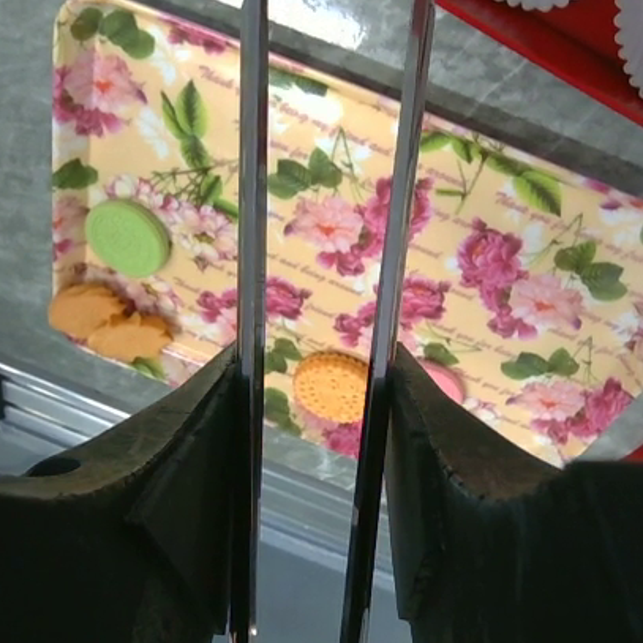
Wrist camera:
Question: Looking through the wrist camera, on which side of the gripper would you not find the golden embossed cookie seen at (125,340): left or right?
Answer: right

Question: With columns numbered from the right edge, is the column shift that would bring the golden embossed cookie to the centre negative or positive?
Answer: negative

Question: Which side edge of the image, right or left, would the tray seen at (556,289) reach if pushed sideways along the longest route out?
Answer: left

